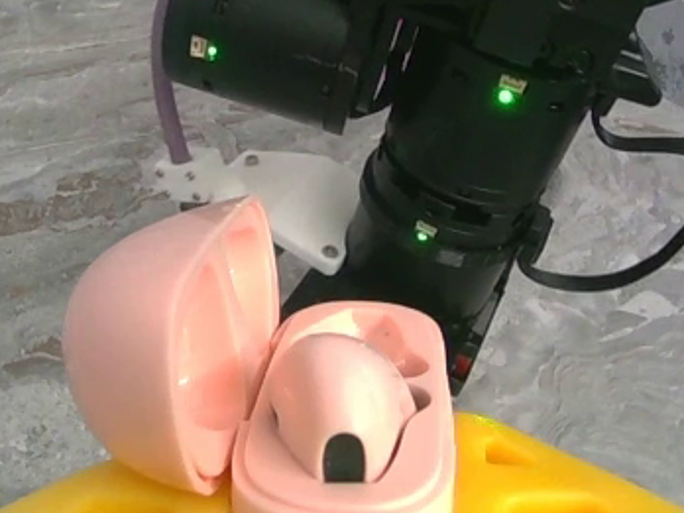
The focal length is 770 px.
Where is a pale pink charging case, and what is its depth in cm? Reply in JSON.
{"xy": [173, 337], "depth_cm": 6.4}
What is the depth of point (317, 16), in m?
0.214
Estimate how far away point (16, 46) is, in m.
0.539
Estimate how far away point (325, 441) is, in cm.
6.5
